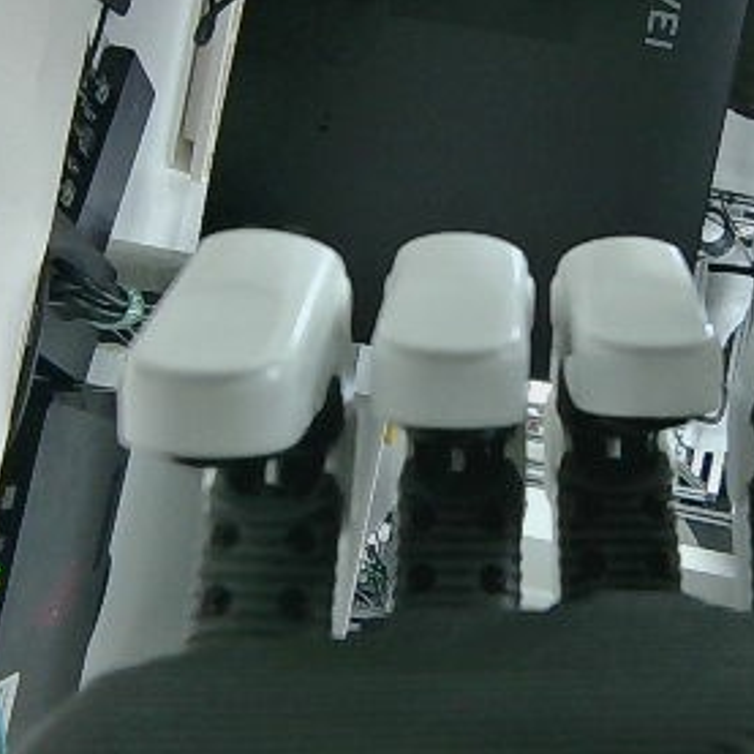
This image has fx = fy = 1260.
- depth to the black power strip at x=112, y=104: 33.9 in
